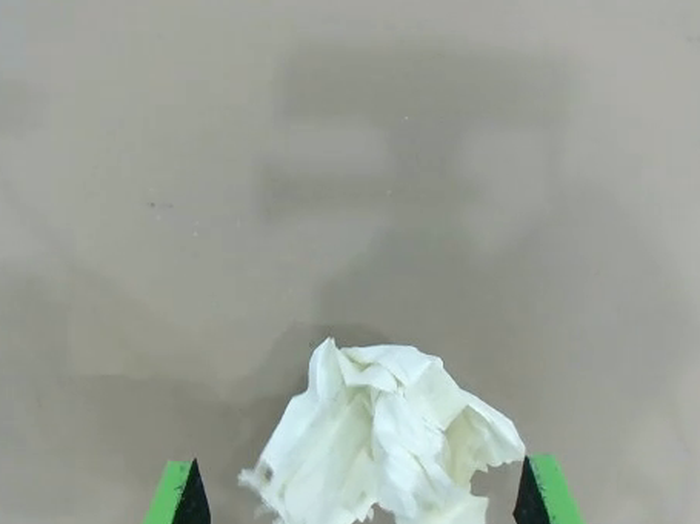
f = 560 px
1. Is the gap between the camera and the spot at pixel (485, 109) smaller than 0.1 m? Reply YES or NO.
NO
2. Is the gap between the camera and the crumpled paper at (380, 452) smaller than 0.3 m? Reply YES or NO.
YES
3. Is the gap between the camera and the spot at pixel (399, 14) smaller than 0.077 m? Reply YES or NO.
NO
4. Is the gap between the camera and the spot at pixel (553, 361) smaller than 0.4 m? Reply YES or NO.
YES
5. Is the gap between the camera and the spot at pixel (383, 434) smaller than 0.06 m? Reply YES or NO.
NO
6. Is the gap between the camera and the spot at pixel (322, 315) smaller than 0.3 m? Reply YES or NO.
YES
